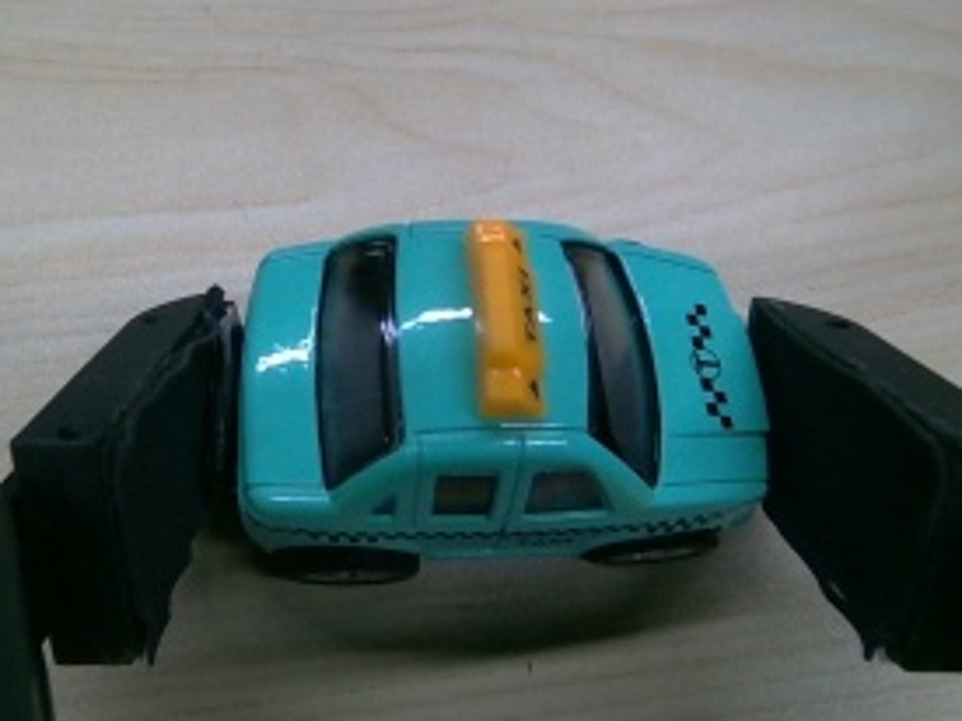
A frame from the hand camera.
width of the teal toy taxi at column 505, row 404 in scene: 0.035 metres
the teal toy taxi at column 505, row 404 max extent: 0.056 metres
